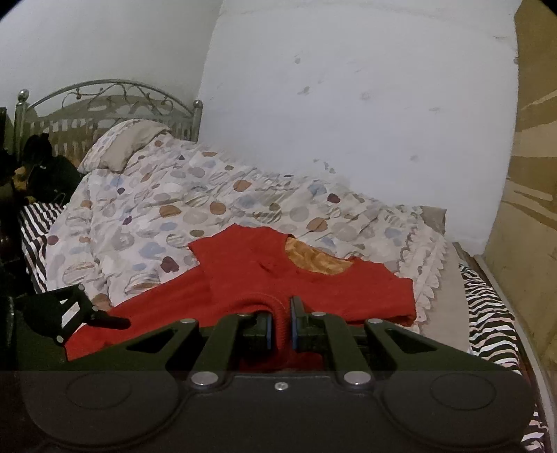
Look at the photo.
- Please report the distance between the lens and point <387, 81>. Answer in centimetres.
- around 125.7 centimetres
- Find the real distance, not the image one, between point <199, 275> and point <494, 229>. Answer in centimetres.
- around 151.2 centimetres
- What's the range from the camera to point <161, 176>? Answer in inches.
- around 32.6 inches
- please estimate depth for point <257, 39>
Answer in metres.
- around 1.535 metres
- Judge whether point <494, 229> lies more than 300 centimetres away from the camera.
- no
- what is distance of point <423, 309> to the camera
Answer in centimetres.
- around 45.7 centimetres
